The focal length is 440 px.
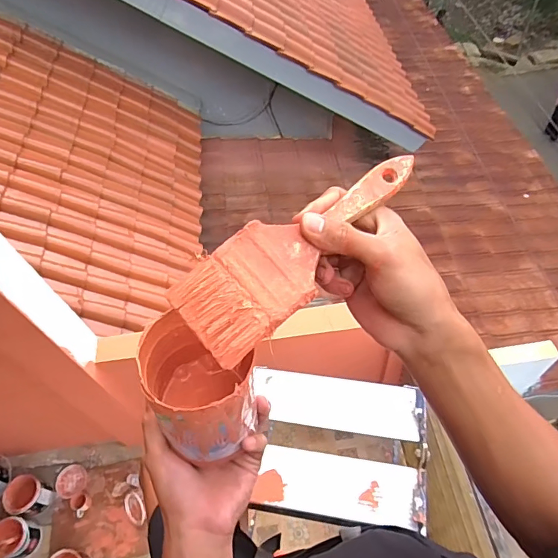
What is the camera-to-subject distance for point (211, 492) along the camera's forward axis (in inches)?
14.53

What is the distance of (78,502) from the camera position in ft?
7.702

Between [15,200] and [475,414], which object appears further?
[15,200]

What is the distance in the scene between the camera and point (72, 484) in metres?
2.388

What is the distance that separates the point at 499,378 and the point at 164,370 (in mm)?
271

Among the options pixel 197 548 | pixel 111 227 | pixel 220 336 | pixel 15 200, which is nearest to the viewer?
pixel 220 336

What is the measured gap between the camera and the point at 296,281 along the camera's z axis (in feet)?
0.928

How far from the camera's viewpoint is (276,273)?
0.282 m

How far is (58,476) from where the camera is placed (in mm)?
2410

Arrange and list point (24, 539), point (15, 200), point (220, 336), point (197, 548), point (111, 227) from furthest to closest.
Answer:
point (111, 227) → point (15, 200) → point (24, 539) → point (197, 548) → point (220, 336)

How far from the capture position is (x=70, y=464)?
250.7 centimetres

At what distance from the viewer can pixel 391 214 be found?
12.61 inches

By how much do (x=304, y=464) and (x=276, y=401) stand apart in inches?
4.10

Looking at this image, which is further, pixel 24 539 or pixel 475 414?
pixel 24 539

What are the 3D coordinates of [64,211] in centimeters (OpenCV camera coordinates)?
(-130.3, -40.9, 265.2)

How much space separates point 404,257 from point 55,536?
8.905 feet

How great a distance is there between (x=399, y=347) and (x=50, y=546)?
2669 mm

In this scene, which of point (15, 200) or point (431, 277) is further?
point (15, 200)

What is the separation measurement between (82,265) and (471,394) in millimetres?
2521

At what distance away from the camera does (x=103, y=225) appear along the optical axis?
2.737 meters

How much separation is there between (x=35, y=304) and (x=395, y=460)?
4.302 feet

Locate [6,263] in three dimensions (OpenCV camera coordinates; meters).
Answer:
(-0.839, -0.049, 1.345)

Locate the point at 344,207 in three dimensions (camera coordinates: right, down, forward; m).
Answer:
(0.046, -0.050, 0.305)
